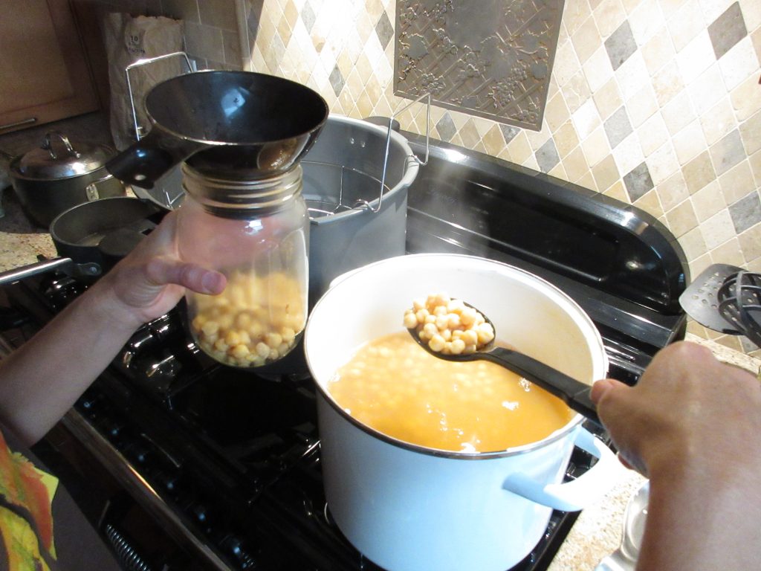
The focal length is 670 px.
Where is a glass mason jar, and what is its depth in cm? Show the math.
Position in the image: (248, 265)
Endpoints: (241, 181), (254, 366)
Apparent span = √((254 − 241)² + (366 − 181)²) = 185 px
Actual span ≈ 15.5 cm
Depth = focal length × actual span ÷ apparent span = 670 × 15.5 ÷ 185 = 56.1 cm
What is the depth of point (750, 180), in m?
0.684
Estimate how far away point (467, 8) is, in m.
0.790
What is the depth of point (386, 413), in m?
0.575
